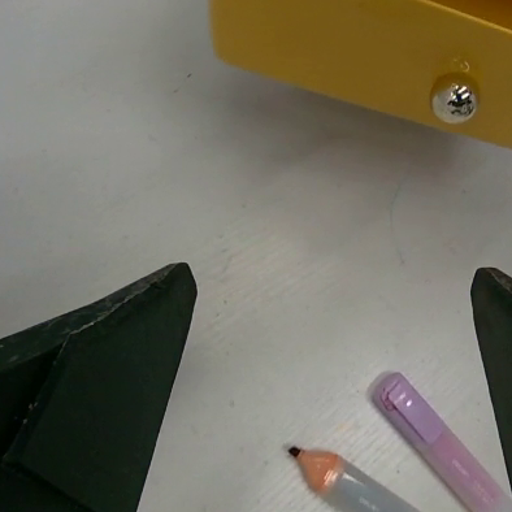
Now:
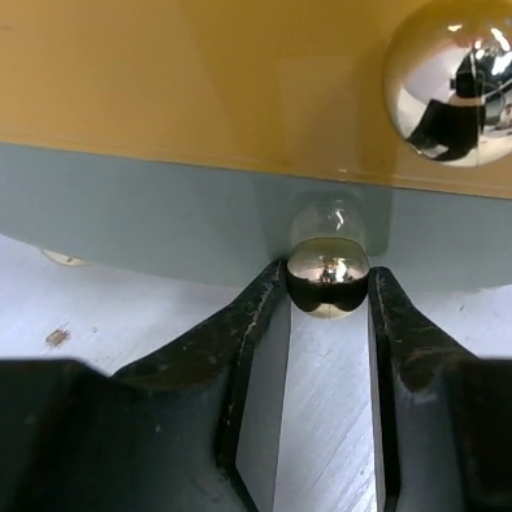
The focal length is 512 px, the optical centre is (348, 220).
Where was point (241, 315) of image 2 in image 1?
on the gripper
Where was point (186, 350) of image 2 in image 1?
on the gripper
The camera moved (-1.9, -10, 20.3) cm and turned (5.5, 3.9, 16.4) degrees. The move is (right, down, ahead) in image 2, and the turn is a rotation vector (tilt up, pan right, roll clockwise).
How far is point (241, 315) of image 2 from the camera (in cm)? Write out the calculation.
Match in image 1: it moves with the camera, so can't triangulate
Depth: about 10.4 cm
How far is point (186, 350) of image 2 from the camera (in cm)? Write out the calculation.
Match in image 1: it moves with the camera, so can't triangulate
Depth: about 8.5 cm
